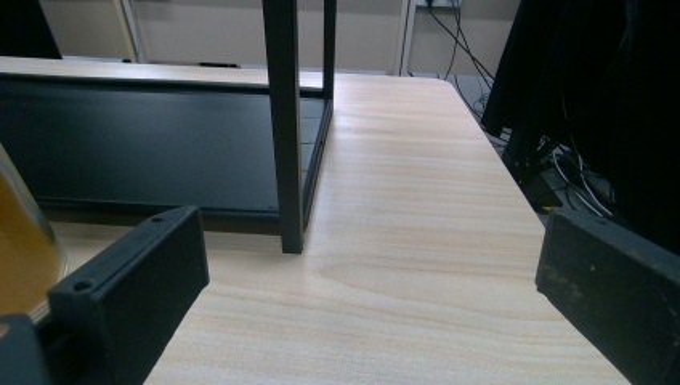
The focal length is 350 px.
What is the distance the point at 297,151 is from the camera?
11.3 cm

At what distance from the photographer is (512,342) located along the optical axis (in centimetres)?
11.2

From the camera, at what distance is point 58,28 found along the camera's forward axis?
120.7 cm

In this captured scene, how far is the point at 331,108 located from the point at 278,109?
6.05 inches

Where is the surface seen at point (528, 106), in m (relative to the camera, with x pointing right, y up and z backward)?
(0.507, 0.235, -0.927)

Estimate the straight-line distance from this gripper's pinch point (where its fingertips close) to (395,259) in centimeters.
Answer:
3.7

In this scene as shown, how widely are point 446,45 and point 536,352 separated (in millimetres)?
1421

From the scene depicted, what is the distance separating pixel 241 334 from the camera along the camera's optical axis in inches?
4.33

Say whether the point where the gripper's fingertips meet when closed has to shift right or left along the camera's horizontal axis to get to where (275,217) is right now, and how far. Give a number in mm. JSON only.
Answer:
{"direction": "left", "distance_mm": 35}

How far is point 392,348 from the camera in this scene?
108mm

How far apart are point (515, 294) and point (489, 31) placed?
4.685ft

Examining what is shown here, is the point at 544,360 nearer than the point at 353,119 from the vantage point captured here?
Yes

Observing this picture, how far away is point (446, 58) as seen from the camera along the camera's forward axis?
1.363m

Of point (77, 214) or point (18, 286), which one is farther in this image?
point (77, 214)

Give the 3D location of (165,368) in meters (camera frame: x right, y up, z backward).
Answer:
(-0.050, -0.050, -0.100)

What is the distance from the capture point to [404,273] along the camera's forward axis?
0.135 metres

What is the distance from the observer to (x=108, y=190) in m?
0.161

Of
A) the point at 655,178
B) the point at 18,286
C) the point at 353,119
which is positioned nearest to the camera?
the point at 18,286

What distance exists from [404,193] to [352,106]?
0.123 metres

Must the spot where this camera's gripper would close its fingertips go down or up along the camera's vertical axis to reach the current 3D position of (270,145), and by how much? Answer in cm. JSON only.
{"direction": "up", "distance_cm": 3.7}

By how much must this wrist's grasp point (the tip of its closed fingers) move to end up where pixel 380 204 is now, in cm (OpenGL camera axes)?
(1.2, 0.3, -6.0)

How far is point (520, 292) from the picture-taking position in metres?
0.130

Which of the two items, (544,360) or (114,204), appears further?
(114,204)

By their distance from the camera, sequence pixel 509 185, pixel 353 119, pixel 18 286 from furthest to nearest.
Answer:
1. pixel 353 119
2. pixel 509 185
3. pixel 18 286

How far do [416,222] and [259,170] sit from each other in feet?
0.271

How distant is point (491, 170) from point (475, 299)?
103 millimetres

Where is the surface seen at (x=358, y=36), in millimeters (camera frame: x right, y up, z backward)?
(76, 611, -1342)
